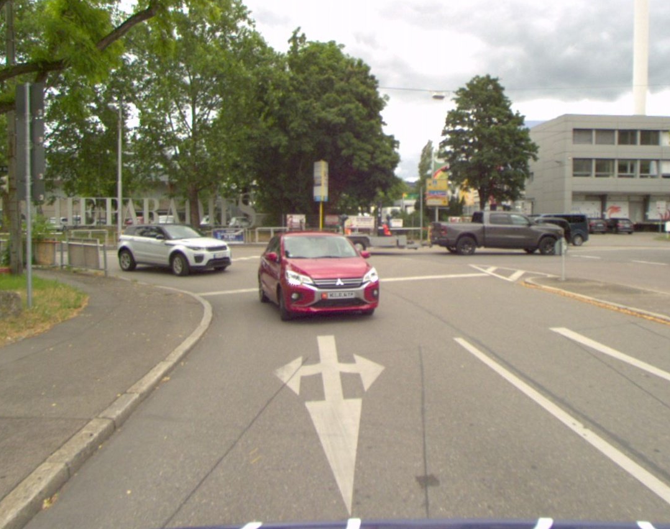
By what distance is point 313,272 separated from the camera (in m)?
9.29

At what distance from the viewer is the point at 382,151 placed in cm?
3768

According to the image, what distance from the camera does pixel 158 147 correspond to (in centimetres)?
3729

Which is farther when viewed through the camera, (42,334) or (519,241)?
(519,241)

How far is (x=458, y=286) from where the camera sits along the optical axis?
15.0 metres

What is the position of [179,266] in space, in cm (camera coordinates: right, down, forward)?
(-480, 4, 1789)

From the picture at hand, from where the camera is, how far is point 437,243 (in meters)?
24.2

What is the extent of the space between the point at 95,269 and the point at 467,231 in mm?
14545

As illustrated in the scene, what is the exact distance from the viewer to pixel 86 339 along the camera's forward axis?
8.53 m

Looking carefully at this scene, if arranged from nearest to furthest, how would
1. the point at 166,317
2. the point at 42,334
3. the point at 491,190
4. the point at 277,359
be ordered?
1. the point at 277,359
2. the point at 42,334
3. the point at 166,317
4. the point at 491,190

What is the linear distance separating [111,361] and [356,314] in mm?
4054

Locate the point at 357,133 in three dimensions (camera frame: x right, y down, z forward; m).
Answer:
(1.63, -9.20, 38.94)

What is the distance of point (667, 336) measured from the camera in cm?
831

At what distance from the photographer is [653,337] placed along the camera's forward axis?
8.34m

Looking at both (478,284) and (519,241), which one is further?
(519,241)

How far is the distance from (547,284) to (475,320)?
18.0 feet

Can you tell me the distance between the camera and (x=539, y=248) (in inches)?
957

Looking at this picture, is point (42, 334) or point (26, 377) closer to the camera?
point (26, 377)

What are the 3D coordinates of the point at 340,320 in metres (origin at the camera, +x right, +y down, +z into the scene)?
(0.13, 0.95, 9.82)

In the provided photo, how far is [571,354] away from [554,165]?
59091mm

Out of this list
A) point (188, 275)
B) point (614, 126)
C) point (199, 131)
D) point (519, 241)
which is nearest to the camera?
point (188, 275)

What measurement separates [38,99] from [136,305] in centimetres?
450

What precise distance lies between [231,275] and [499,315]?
10277 millimetres
